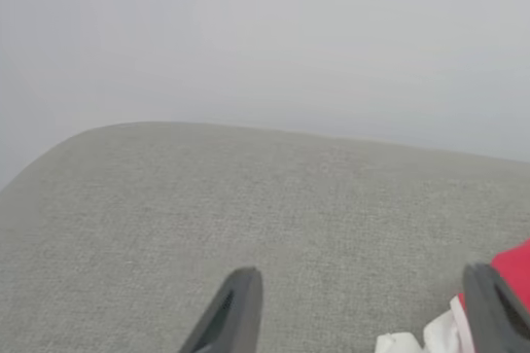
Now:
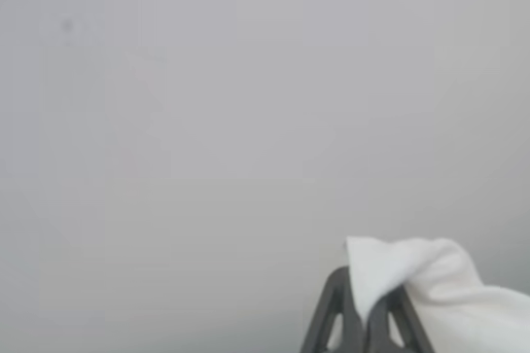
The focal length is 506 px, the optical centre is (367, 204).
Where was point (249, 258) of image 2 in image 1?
[407, 47]
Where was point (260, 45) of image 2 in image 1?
out of view
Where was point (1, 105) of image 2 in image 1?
out of view
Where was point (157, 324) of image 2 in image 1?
[297, 101]
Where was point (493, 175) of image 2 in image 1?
out of view
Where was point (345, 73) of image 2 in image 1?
out of view
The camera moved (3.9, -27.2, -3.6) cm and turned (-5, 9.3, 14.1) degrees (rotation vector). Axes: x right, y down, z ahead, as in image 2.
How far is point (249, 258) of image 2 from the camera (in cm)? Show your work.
Match in image 1: (407, 47)
Lens distortion: small
With the camera's turn undone = (407, 47) rotated by (5, -9.3, -14.1) degrees = (279, 1)
Parallax in y = 1 - 258 = -257 px
Pixels from centre = 1 - 204 = -203 px
Depth = (focal length · move down - pixels from centre · move ahead) / parallax = (506 · (-27.2) - (-203) · (-3.6)) / (-257) = (-13763.2 - 730.8) / (-257) = -14494 / (-257) = 56.4 cm
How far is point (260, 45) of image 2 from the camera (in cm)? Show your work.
Match in image 1: out of view, so can't triangulate
Depth ≈ 42.5 cm
